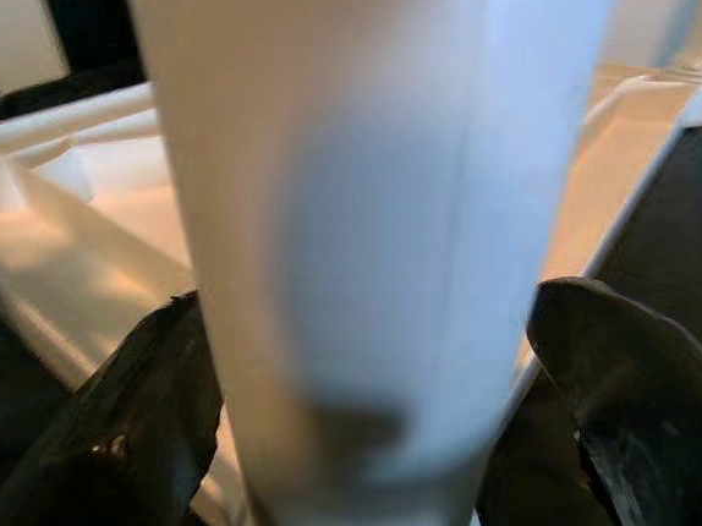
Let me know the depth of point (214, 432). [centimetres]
7.7 centimetres
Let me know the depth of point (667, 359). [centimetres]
6.5 centimetres
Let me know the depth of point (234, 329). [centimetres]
6.8 centimetres
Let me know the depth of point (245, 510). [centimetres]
9.3 centimetres
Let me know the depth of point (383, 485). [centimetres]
6.8 centimetres
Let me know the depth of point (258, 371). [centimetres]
6.6 centimetres
